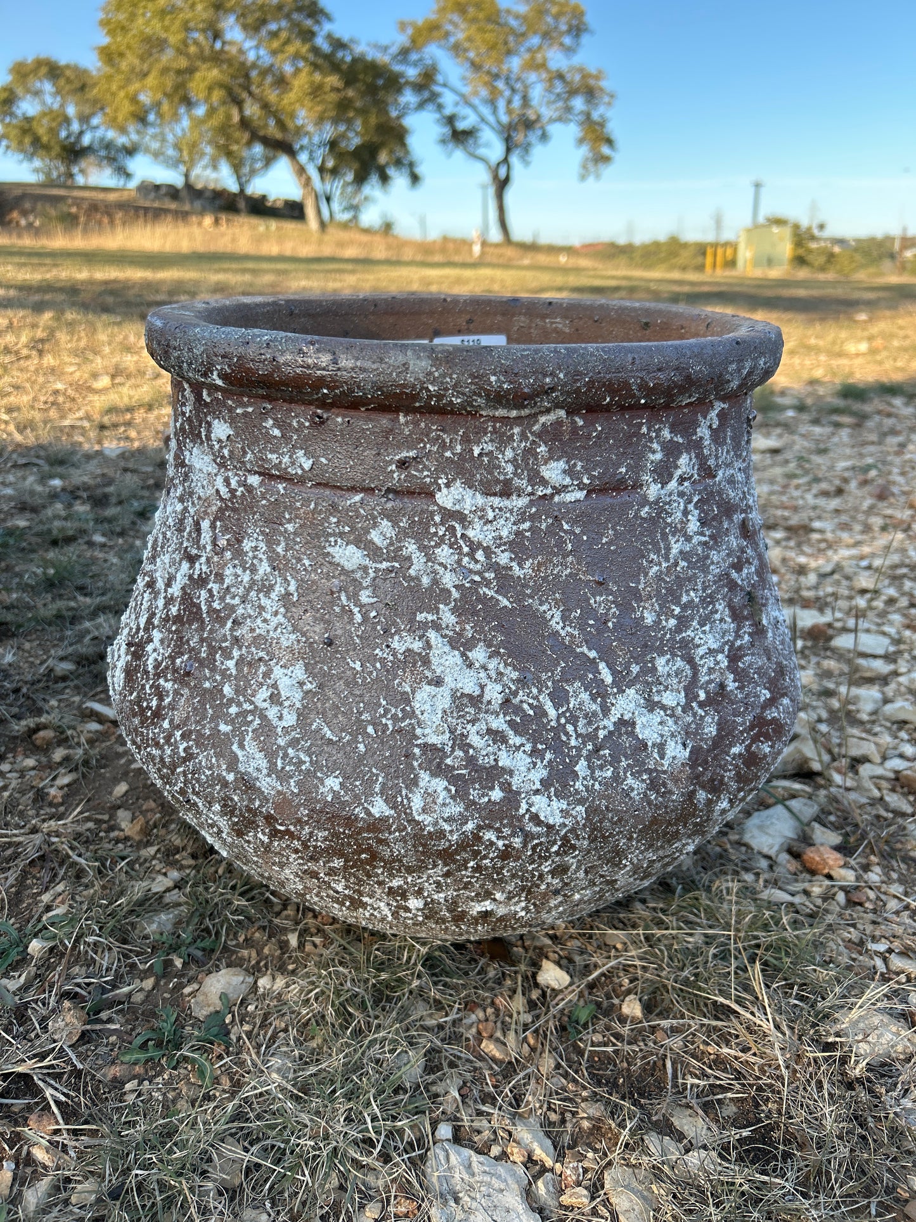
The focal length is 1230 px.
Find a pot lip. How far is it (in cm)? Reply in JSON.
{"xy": [464, 367], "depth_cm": 68.3}
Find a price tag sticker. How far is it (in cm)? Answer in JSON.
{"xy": [473, 340], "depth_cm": 103.3}
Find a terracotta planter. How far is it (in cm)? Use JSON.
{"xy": [458, 599], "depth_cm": 72.5}
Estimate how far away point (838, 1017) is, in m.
0.834
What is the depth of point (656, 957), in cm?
88.0
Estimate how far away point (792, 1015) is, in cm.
83.7
